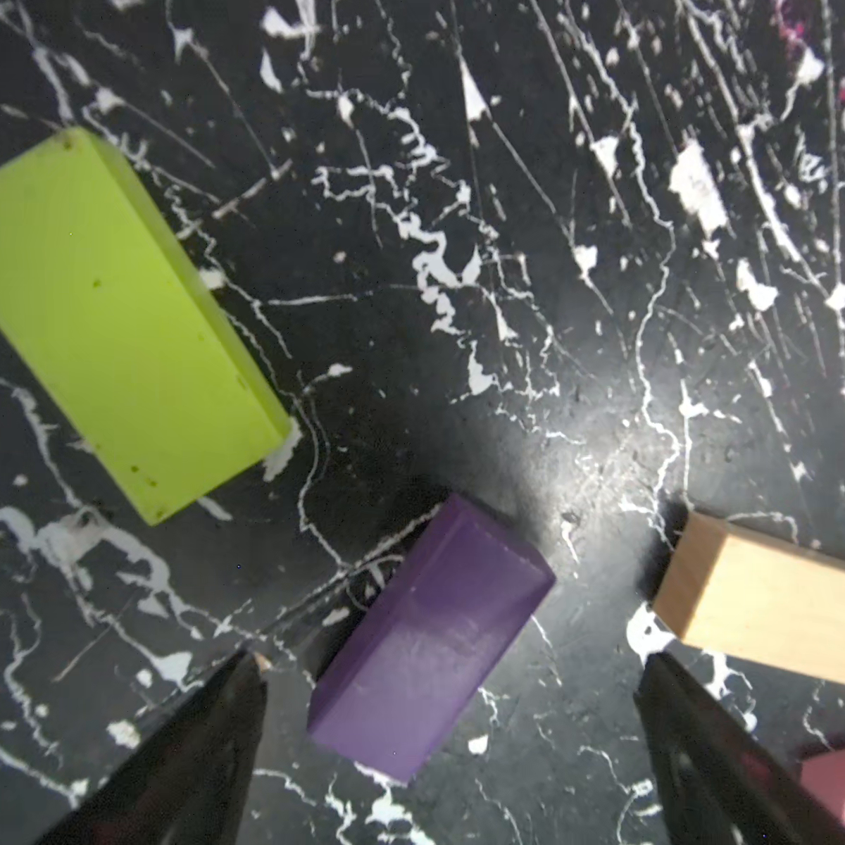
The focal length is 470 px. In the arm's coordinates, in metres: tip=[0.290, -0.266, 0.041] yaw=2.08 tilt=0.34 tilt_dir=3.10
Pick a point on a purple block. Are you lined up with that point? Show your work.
Purple block: at (432, 636)
Spot straight below the gripper: (451, 640)
Error right in the picture ~ -0.004 m
Error up in the picture ~ 0.001 m
Picture right, in the arm's axes = (cos(yaw), sin(yaw)) = (cos(2.08), sin(2.08)) = (-0.487, 0.873)
Picture up, in the arm's axes = (-sin(yaw), cos(yaw)) = (-0.873, -0.487)
Move = error right * picture right + error up * picture up = -0.004 * (-0.487, 0.873) + 0.001 * (-0.873, -0.487) = (0.001, -0.004) m
Target = tip + move = (0.290, -0.266) + (0.001, -0.004) = (0.291, -0.270) m
Distance to move = sqrt(0.001**2 + (-0.004)**2) = 0.004 m
Lined up (within 0.02 m)? 0.004 < 0.02, so yes
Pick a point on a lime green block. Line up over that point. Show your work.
Lime green block: at (105, 323)
Spot straight below the gripper: (451, 640)
Error right in the picture ~ -0.061 m
Error up in the picture ~ 0.066 m
Picture right, in the arm's axes = (cos(yaw), sin(yaw)) = (cos(2.08), sin(2.08)) = (-0.487, 0.873)
Picture up, in the arm's axes = (-sin(yaw), cos(yaw)) = (-0.873, -0.487)
Move = error right * picture right + error up * picture up = -0.061 * (-0.487, 0.873) + 0.066 * (-0.873, -0.487) = (-0.028, -0.085) m
Target = tip + move = (0.290, -0.266) + (-0.028, -0.085) = (0.262, -0.351) m
Distance to move = sqrt((-0.028)**2 + (-0.085)**2) = 0.089 m
Lined up before the move (within 0.02 m)? 0.089 >= 0.02, so no
